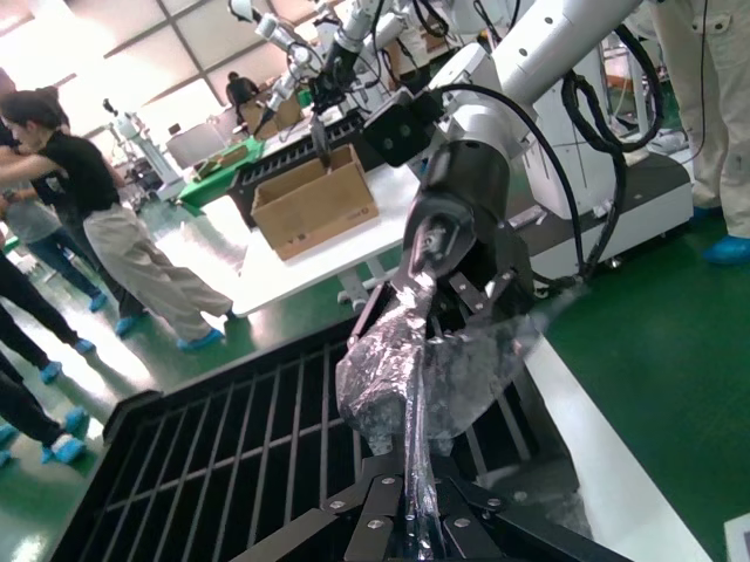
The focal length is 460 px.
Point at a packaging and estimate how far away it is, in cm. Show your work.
Pixel: (306, 205)
Edge pixels: (260, 228), (363, 178)
Span in the image = √((363 - 260)² + (228 - 178)²) = 114 px
Real span ≈ 30.5 cm
Distance = focal length × real span / span in the image = 460 × 30.5 / 114 = 123.1 cm
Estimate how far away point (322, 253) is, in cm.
121.7
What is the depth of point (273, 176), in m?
1.573
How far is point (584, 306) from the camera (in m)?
1.643
